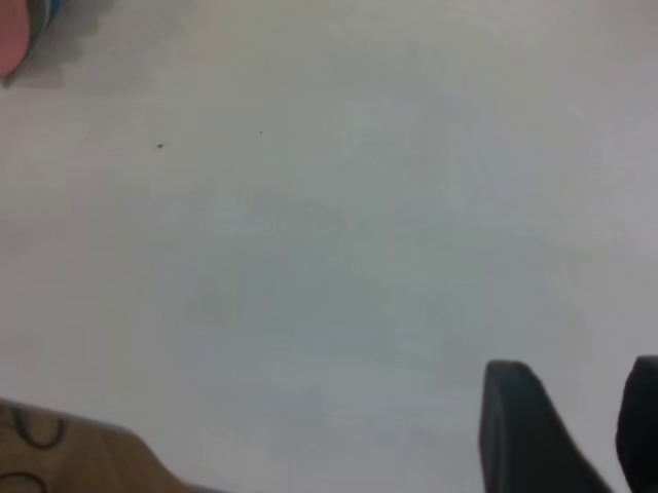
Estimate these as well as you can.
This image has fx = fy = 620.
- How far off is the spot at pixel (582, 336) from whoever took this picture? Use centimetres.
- Approximately 45.7 centimetres
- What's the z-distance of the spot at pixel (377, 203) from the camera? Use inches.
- Approximately 20.6 inches
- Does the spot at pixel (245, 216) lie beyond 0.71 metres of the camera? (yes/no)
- No
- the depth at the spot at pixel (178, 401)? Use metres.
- Approximately 0.443 metres
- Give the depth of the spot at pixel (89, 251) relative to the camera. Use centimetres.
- Approximately 51.0 centimetres
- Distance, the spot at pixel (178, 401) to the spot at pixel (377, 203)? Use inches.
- Approximately 8.8 inches
